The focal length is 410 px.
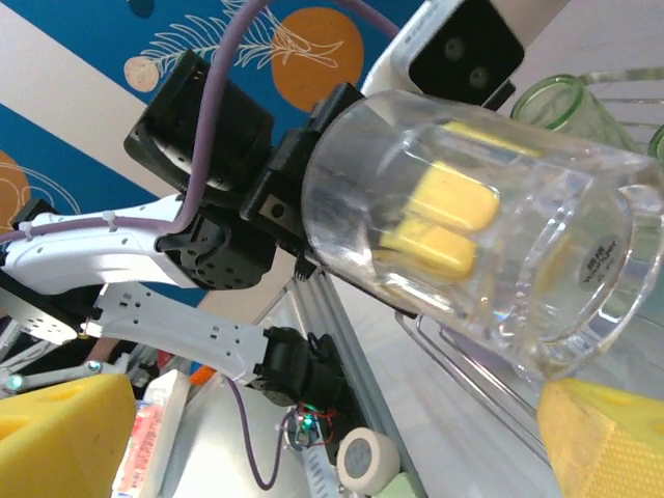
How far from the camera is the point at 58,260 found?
338 mm

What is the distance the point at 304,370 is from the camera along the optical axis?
530 millimetres

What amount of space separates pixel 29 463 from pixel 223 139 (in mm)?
171

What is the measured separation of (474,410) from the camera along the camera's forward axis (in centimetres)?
42.6

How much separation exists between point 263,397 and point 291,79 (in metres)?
0.548

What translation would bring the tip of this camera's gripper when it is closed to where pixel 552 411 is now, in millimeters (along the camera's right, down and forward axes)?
(47, 2, -5)

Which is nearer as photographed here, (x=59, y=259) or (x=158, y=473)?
(x=59, y=259)

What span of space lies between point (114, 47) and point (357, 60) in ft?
1.220

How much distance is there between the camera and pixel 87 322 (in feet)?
1.366

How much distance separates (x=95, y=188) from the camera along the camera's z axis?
0.674m

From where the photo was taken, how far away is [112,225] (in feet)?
1.074

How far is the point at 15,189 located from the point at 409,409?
681 mm

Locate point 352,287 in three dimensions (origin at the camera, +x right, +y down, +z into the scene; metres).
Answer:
(0.038, 0.066, 0.694)

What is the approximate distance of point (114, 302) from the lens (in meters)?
0.436

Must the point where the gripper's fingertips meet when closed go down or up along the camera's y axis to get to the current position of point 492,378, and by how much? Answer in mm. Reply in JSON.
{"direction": "down", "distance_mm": 100}

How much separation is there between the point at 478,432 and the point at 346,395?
0.669 ft

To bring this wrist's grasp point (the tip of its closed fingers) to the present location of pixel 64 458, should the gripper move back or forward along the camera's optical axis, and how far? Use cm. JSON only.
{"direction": "back", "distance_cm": 2.2}

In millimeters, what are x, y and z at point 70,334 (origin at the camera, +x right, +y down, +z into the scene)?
(-268, 88, 416)

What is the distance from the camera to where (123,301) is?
44.2cm

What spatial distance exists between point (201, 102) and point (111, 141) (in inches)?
21.06

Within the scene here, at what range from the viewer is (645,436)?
0.214 ft

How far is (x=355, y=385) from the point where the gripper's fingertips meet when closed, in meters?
0.502

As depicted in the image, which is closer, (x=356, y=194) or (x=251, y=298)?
(x=356, y=194)

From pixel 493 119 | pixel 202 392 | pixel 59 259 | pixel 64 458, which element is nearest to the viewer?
pixel 64 458

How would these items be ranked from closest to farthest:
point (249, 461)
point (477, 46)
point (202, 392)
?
point (477, 46), point (249, 461), point (202, 392)

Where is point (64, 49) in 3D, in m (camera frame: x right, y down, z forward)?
(-0.378, -0.285, 0.575)

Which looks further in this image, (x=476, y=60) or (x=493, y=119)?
(x=476, y=60)
